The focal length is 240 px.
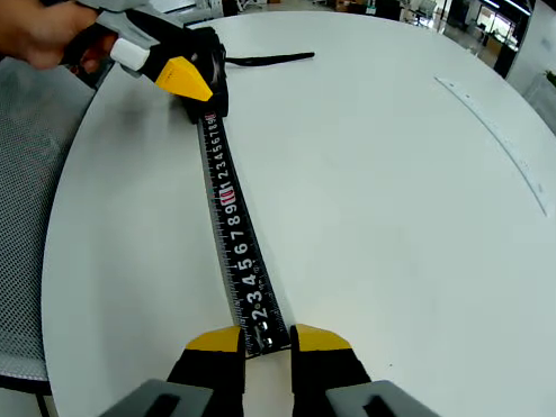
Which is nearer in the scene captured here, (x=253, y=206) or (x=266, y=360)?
(x=266, y=360)

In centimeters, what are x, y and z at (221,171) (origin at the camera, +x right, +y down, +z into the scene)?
(-4.1, -2.7, 16.8)

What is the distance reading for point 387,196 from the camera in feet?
0.561

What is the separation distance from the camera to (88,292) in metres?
0.126

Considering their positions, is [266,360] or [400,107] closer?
[266,360]

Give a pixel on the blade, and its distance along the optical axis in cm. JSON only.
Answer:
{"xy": [234, 219], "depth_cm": 14.5}

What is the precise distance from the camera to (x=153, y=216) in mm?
160

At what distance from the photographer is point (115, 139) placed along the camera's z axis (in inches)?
8.25

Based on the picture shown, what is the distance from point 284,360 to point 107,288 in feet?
0.422

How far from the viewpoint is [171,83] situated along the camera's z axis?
0.510 feet

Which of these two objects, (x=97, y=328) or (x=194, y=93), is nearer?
(x=97, y=328)

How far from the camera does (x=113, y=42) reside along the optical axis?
118 millimetres

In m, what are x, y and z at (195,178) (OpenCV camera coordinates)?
(-0.065, -0.024, 0.179)

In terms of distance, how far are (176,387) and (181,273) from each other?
92 millimetres

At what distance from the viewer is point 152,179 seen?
0.179 m

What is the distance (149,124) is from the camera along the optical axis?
0.219 meters

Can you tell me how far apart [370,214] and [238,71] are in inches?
9.67

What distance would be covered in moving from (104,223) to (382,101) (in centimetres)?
31.0
